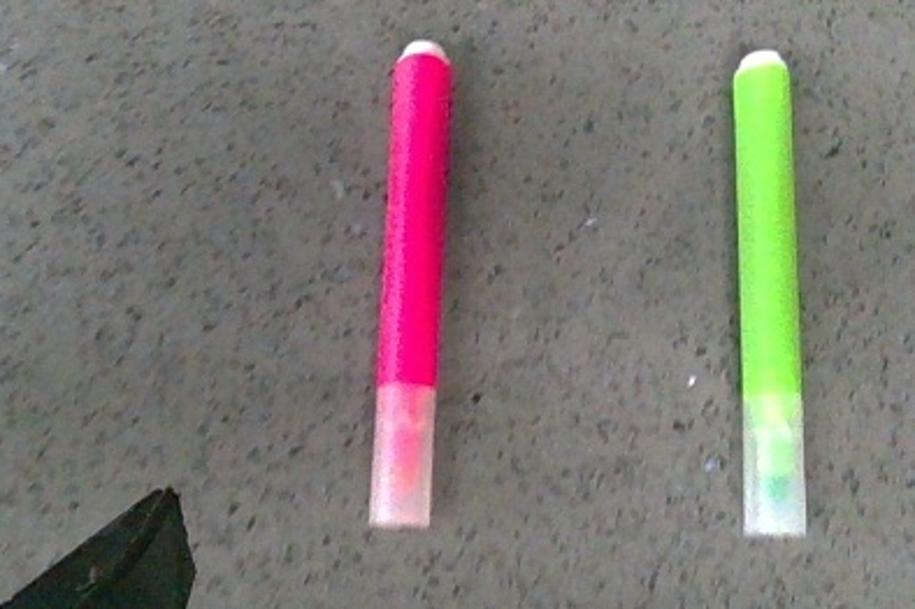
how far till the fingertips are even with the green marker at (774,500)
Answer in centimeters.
10.0 centimeters

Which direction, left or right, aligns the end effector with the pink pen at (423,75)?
left

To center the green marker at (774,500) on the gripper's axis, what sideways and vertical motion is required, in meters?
right: 0.065 meters and down: 0.085 meters

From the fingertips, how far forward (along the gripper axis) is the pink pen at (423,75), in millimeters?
170 millimeters

